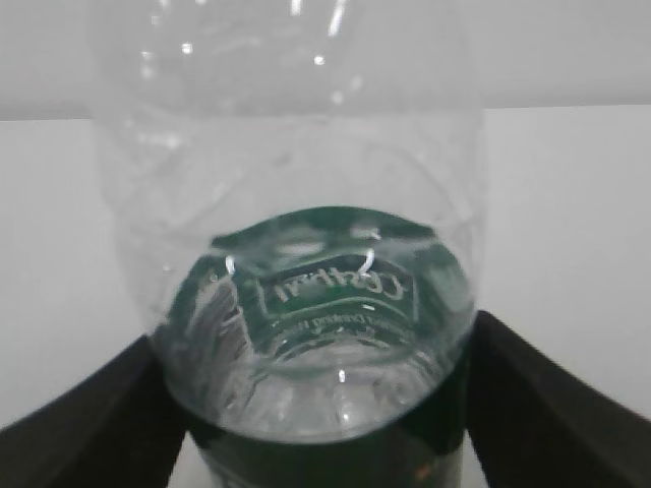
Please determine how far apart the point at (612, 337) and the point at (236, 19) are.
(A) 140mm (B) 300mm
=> (B)
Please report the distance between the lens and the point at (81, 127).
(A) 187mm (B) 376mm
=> (B)
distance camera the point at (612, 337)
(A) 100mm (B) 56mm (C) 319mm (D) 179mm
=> (D)
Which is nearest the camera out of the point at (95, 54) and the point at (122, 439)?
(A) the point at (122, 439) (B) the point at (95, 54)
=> (A)
